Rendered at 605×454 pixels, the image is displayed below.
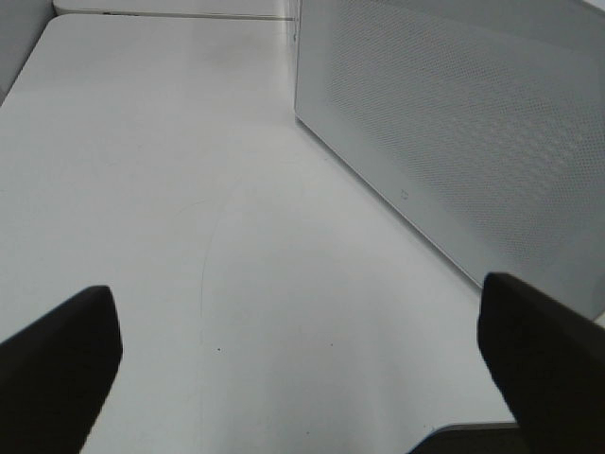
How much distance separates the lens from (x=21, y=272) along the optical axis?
1.353 ft

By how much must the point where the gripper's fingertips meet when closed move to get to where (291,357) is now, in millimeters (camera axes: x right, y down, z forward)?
(-7, 88, 249)

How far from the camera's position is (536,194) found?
311 millimetres

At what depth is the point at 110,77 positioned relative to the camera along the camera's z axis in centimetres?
60.5

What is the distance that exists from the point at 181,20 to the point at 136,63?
122 millimetres

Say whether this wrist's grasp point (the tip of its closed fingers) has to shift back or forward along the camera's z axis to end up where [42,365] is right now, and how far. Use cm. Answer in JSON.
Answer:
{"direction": "back", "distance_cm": 3.2}

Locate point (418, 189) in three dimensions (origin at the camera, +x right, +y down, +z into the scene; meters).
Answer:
(0.104, -0.015, 0.414)

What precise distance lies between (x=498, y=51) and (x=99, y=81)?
0.49m

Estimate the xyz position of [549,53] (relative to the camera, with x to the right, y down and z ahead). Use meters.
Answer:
(0.140, -0.086, 0.265)

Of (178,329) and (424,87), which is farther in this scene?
(178,329)

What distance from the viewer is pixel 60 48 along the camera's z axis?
64.4cm

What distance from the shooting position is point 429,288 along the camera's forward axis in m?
0.41

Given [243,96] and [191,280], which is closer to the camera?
[191,280]

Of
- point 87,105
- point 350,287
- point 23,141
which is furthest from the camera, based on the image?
point 87,105

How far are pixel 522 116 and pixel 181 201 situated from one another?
318 millimetres

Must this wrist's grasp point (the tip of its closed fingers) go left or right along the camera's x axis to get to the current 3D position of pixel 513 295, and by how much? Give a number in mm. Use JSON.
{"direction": "right", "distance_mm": 48}

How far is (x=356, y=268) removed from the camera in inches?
16.74

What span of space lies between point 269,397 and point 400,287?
0.482ft

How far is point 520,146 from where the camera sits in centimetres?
30.7

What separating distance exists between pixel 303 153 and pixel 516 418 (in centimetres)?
43.0

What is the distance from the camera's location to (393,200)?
1.496 ft

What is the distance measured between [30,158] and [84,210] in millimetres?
106

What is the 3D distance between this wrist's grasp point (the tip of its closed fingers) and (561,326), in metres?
0.06

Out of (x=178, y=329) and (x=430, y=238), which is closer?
(x=178, y=329)

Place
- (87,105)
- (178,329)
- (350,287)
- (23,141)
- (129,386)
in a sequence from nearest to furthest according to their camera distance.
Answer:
1. (129,386)
2. (178,329)
3. (350,287)
4. (23,141)
5. (87,105)

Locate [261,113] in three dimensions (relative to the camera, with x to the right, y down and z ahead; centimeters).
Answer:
(-4.7, -11.3, 56.4)

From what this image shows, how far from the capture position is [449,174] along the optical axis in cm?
37.2
